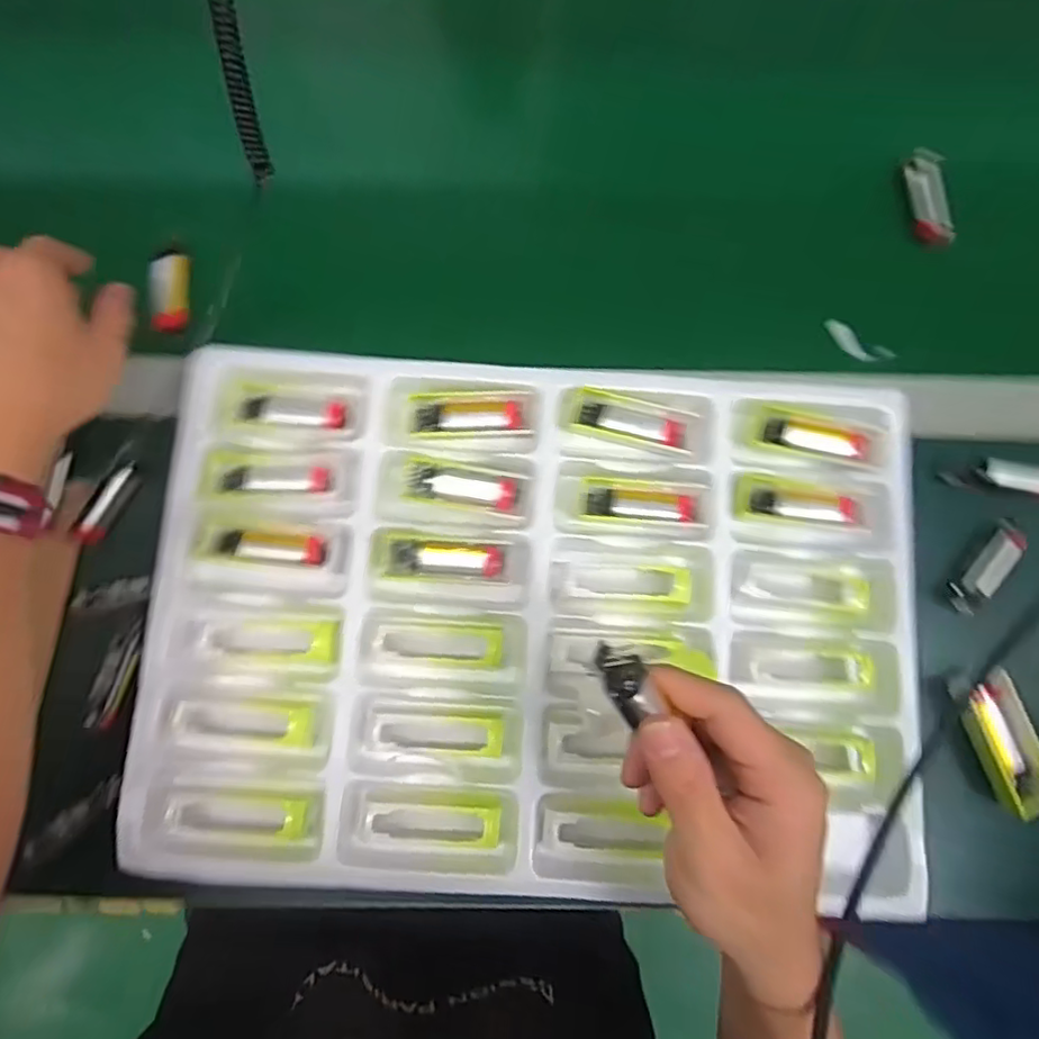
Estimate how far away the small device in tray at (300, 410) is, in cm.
43.2
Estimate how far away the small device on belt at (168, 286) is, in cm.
46.2
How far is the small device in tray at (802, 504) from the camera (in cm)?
42.7
